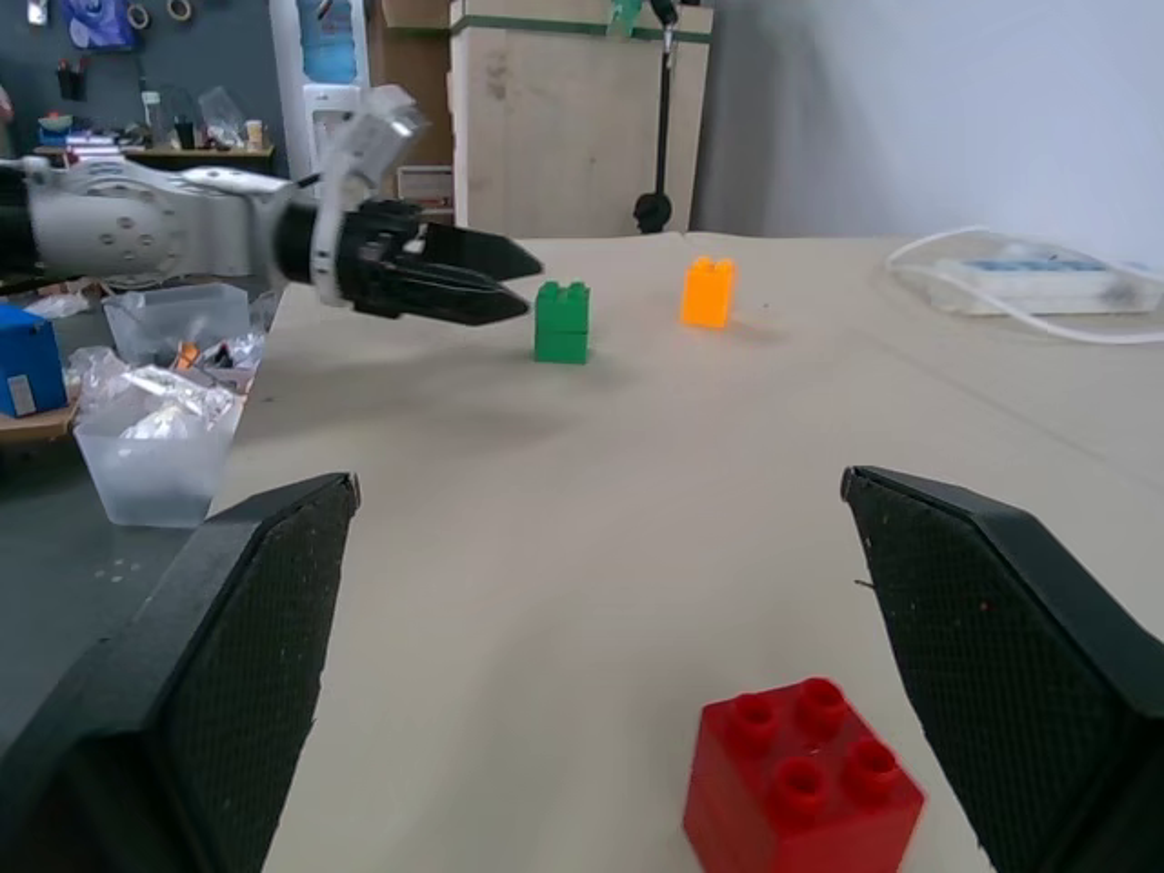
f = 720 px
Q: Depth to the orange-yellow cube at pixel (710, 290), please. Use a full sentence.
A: Looking through the camera, the orange-yellow cube at pixel (710, 290) is about 50 centimeters away.
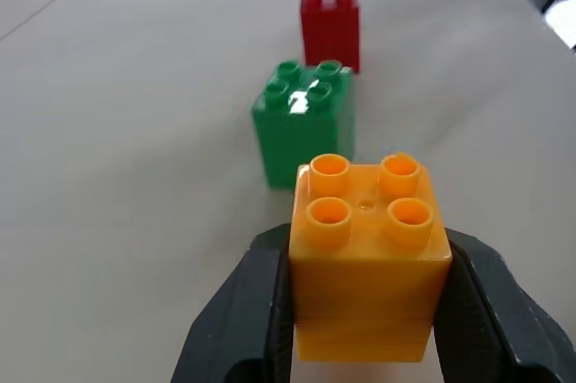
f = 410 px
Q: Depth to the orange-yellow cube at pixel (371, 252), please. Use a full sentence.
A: Looking through the camera, the orange-yellow cube at pixel (371, 252) is about 8 centimeters away.
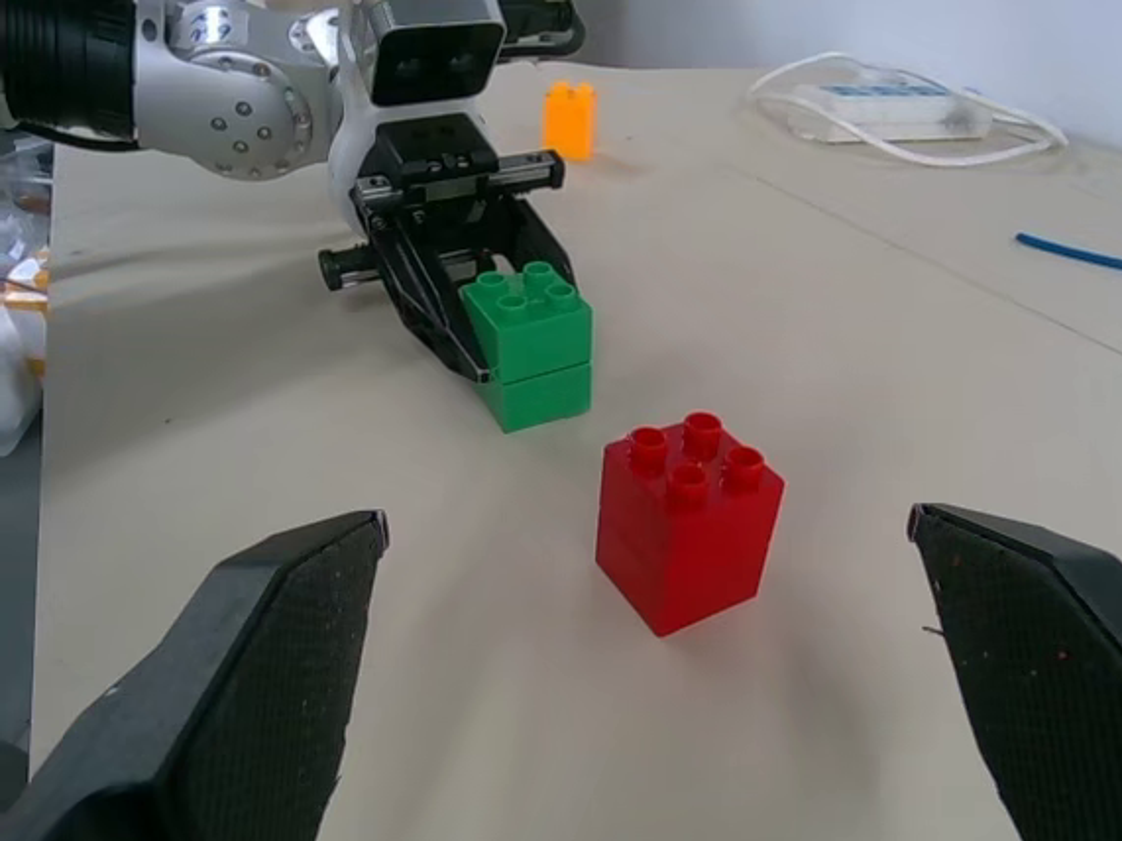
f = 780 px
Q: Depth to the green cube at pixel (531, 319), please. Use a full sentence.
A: Looking through the camera, the green cube at pixel (531, 319) is about 24 centimeters away.
